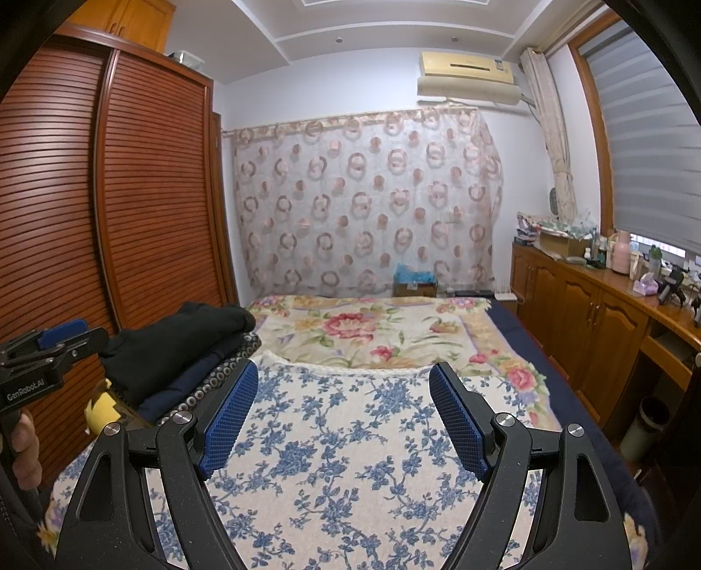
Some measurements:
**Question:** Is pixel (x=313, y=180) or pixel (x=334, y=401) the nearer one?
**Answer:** Pixel (x=334, y=401).

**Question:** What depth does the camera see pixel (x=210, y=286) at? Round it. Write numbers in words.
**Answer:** One hundred twenty-eight centimetres.

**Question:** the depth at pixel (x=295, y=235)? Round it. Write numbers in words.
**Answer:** Two hundred twenty centimetres.

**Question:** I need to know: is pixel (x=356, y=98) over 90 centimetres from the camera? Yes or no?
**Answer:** Yes.

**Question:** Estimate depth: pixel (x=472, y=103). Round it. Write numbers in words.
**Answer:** One hundred sixty-two centimetres.

